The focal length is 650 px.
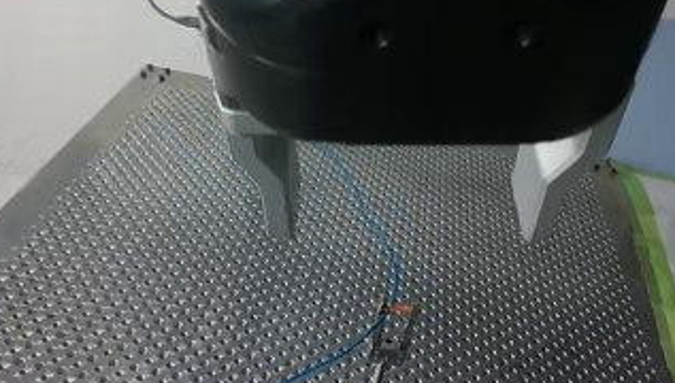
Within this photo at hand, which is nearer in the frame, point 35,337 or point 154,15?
point 35,337

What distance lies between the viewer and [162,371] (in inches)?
24.23

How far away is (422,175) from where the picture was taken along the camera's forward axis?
0.968m

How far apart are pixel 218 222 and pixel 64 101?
1136 mm

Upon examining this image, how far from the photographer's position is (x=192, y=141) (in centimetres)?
95.2

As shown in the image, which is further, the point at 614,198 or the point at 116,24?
the point at 116,24

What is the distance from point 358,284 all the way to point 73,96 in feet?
4.169

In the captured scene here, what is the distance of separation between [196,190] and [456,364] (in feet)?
1.323

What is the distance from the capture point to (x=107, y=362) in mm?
616

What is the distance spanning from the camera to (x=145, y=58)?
1643 millimetres

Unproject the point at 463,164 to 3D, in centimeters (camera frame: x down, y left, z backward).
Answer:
(-4.2, -19.8, -101.3)

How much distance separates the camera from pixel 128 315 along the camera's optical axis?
0.665 metres

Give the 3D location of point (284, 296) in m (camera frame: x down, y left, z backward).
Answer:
(0.117, 0.059, -0.719)

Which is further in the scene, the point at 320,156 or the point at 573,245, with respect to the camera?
the point at 320,156

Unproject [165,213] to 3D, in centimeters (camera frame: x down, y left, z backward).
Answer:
(2.8, 21.3, -80.8)

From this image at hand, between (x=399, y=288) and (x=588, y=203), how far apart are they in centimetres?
39.0

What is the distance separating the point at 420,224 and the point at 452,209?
2.63 inches

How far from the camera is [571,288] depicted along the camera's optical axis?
2.630 ft

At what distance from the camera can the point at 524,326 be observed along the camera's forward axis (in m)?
0.735

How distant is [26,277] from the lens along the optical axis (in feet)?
2.260

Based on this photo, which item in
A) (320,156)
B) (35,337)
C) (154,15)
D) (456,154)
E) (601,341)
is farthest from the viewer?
(154,15)

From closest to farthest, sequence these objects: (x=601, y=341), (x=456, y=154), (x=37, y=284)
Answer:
(x=37, y=284), (x=601, y=341), (x=456, y=154)

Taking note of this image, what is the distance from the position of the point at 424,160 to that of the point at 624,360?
41.9 centimetres
